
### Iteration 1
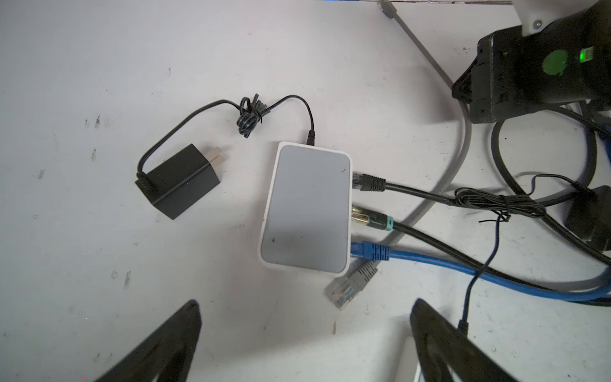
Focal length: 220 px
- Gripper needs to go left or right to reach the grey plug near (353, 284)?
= right

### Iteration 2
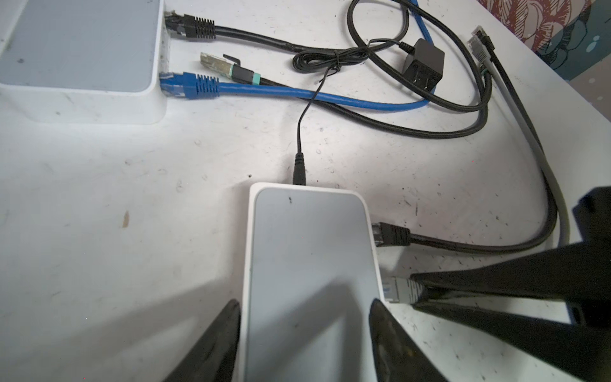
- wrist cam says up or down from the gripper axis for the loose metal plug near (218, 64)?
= up
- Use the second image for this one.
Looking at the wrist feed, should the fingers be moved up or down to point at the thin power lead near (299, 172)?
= up
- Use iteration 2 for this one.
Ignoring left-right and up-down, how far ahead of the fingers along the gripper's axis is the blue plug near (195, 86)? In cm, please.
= 9

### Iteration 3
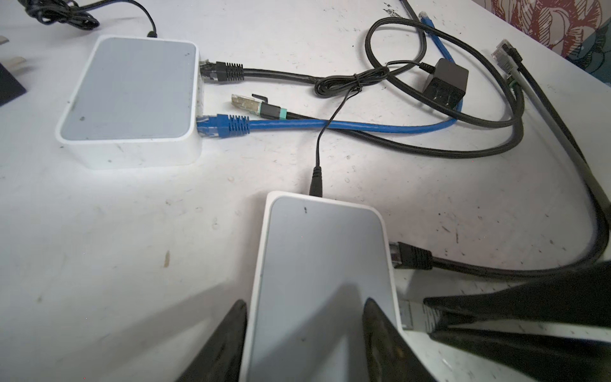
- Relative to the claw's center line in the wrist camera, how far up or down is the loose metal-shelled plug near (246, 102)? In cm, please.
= 7 up
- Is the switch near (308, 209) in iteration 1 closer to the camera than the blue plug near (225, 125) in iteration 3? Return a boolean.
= false
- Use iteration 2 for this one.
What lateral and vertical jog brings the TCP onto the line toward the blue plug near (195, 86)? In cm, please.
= 7 to the left, 8 up

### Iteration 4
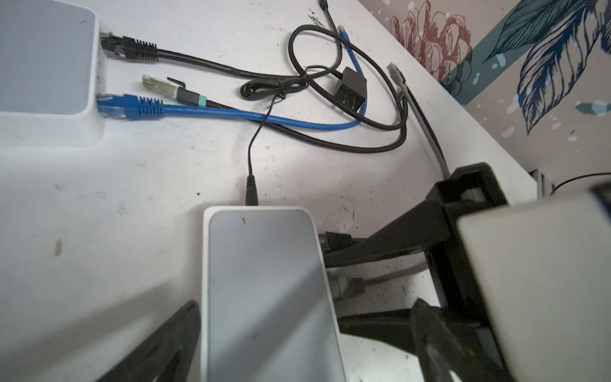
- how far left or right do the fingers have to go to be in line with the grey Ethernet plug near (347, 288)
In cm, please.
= 3 to the right

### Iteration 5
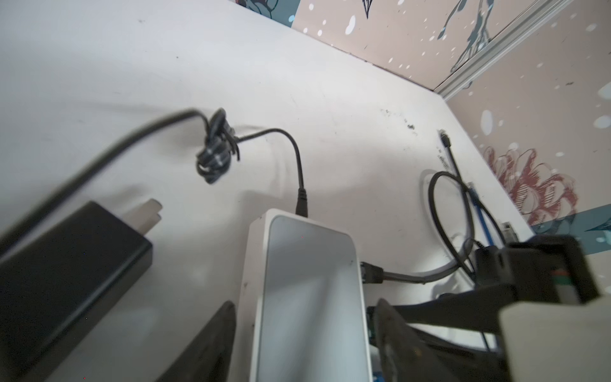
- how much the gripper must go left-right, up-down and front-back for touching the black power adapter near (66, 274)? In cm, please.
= 7 to the left, 4 up, 1 back

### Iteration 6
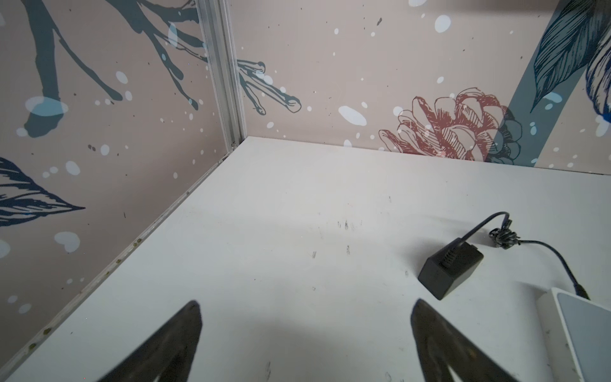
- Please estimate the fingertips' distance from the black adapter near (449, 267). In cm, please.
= 17
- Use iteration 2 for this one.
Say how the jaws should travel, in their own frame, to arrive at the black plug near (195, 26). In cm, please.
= 8 to the left, 12 up, 14 forward
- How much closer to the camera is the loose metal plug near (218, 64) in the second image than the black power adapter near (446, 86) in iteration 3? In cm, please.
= 7
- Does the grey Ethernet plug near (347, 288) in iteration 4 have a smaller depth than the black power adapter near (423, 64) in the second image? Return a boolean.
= true
